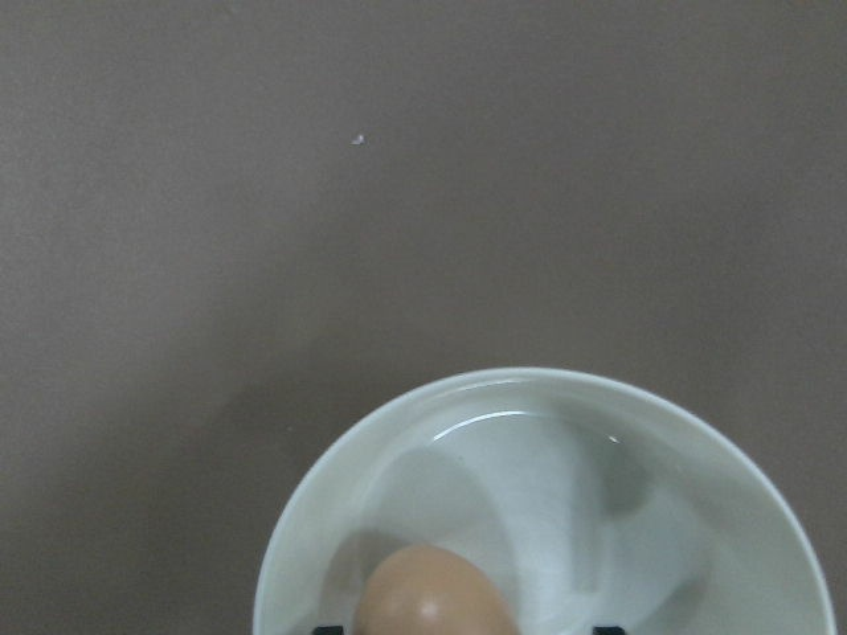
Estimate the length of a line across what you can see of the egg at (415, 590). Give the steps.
Physical size: about 3.5 cm
Edges: (363, 590), (499, 590)
Apparent size = 499 - 363 = 136 px
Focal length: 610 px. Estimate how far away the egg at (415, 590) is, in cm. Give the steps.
Distance from the camera = focal length * physical size / apparent size = 610 * 3.5 / 136 = 15.7 cm
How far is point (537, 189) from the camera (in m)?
0.17
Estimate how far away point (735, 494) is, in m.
0.15
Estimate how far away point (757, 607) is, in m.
0.14
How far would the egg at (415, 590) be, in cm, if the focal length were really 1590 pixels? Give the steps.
Distance from the camera = focal length * physical size / apparent size = 1590 * 3.5 / 136 = 40.9 cm
